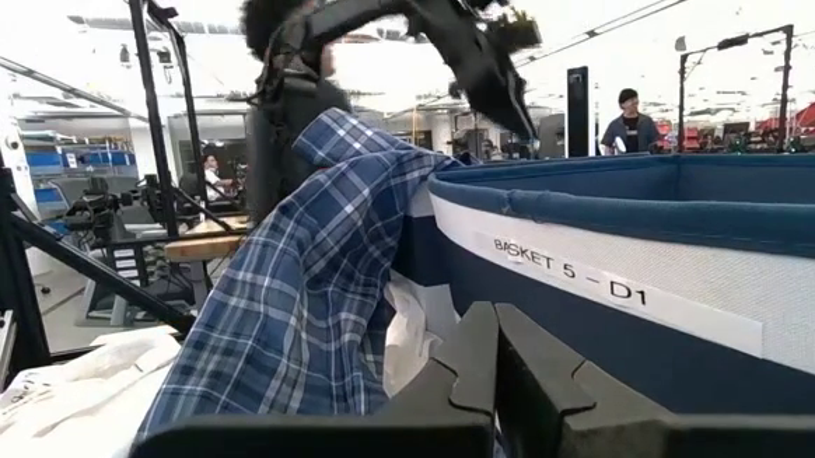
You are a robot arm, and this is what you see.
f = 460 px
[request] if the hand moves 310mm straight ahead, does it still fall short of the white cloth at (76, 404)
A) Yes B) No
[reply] B)
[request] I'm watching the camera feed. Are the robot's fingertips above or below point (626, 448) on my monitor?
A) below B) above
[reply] B)
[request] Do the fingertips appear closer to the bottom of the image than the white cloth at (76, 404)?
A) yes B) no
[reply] B)
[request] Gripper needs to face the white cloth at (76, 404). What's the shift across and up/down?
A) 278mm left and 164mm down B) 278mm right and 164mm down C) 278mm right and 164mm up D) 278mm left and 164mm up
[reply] A)
